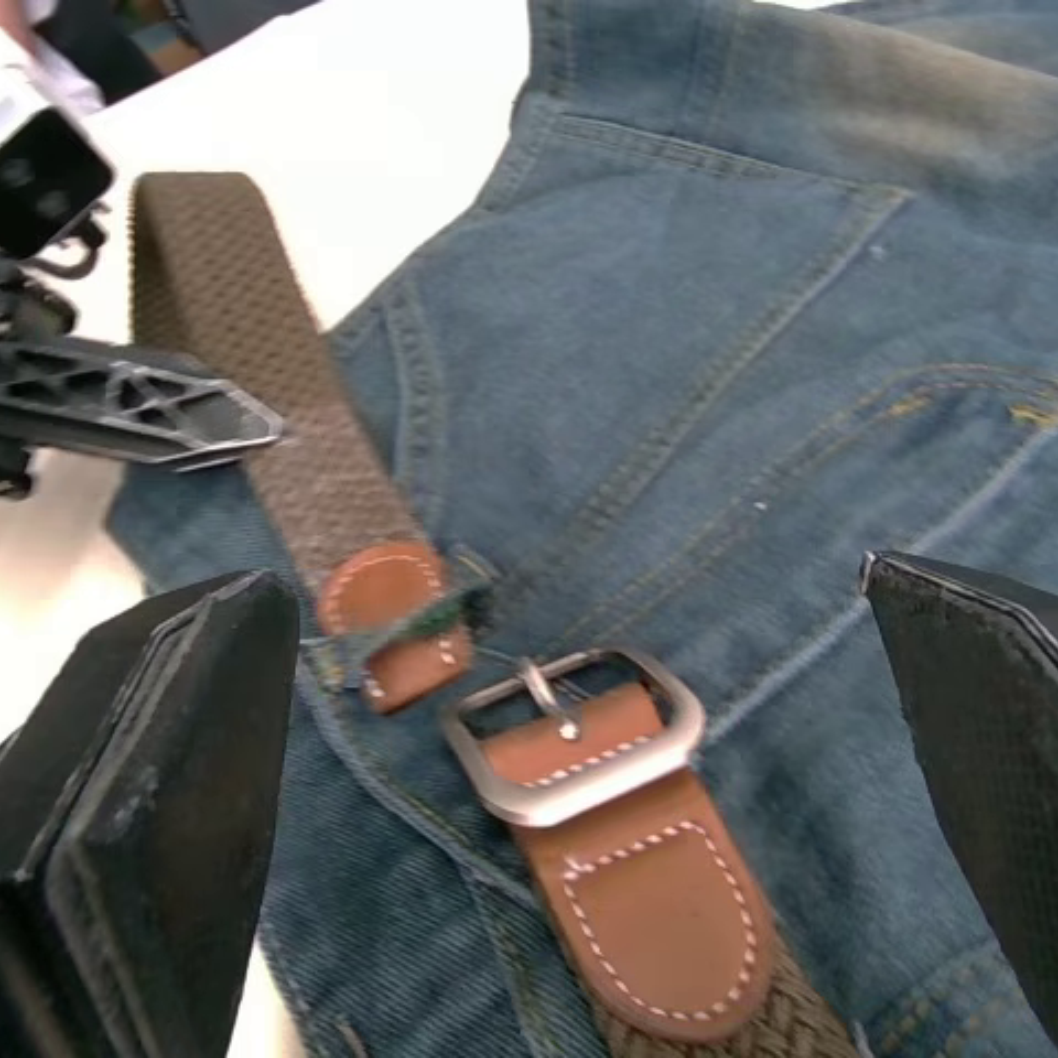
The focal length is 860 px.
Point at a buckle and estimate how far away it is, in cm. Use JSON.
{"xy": [532, 805], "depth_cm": 13.6}
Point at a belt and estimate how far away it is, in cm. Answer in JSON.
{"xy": [657, 909], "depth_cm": 12.8}
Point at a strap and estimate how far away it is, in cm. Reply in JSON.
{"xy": [217, 296], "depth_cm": 23.7}
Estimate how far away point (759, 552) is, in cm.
17.6
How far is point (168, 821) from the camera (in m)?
0.06
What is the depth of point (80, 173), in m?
0.20
